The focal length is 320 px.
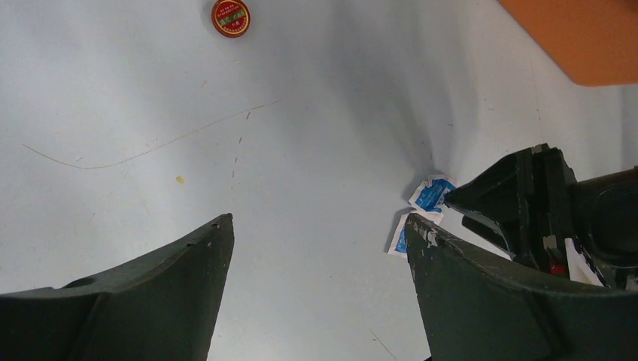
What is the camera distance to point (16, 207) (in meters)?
0.203

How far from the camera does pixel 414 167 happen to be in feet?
1.007

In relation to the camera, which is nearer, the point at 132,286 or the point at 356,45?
the point at 132,286

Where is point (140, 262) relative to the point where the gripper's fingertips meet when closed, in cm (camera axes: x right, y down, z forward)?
(-4.9, 0.4, -6.0)

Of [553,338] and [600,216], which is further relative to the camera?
[600,216]

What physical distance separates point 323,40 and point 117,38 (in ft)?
0.469

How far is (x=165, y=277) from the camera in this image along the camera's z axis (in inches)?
3.34

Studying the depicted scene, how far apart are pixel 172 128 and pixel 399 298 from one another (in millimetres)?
261

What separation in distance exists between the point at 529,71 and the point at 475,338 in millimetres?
351

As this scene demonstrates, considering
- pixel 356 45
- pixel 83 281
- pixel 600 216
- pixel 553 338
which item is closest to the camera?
pixel 553 338

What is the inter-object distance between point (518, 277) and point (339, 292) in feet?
0.786

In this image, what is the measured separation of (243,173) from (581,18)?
317 mm

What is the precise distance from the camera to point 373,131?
0.936ft

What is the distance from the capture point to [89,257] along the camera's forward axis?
222mm

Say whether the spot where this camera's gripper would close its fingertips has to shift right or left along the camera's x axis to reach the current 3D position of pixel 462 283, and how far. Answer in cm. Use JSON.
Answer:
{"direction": "right", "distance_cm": 4.1}

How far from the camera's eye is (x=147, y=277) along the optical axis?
0.259 ft

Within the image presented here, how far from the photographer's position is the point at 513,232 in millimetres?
216

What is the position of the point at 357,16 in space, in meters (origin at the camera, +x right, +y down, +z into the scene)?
(0.030, -0.134, 0.263)

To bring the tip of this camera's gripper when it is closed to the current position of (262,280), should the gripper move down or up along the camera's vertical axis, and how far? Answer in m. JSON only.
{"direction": "down", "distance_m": 0.065}

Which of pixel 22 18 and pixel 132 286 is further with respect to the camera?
pixel 22 18

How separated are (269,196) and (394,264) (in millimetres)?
144

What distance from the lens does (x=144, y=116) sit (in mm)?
220

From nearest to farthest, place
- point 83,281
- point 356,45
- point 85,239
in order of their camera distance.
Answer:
1. point 83,281
2. point 85,239
3. point 356,45

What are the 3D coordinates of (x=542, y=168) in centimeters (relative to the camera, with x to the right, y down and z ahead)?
(15.4, -0.8, 22.5)

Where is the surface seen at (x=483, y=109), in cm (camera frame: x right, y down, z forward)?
(16.4, -7.2, 32.5)

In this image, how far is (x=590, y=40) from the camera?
0.971ft

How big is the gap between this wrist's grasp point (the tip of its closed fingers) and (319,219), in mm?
132
